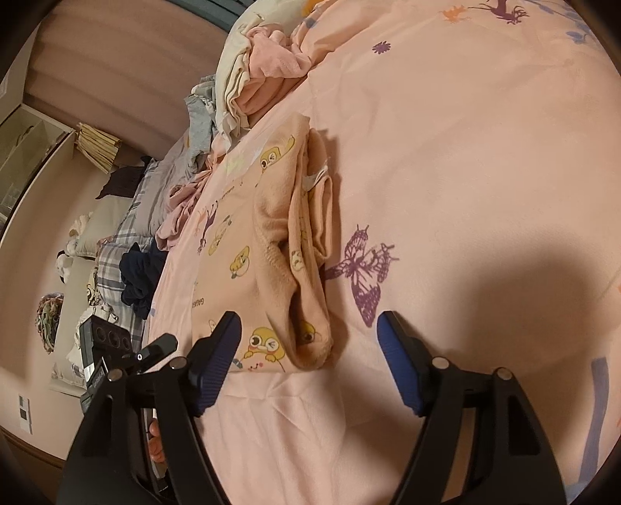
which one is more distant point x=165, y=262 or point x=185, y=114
Point x=185, y=114 is further.
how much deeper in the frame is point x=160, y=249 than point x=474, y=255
55.6 centimeters, approximately.
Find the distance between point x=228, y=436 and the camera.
The depth is 16.0 centimeters.
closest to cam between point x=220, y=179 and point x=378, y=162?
Point x=378, y=162 is closer.
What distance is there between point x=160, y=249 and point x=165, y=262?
Approximately 5.9 centimeters.
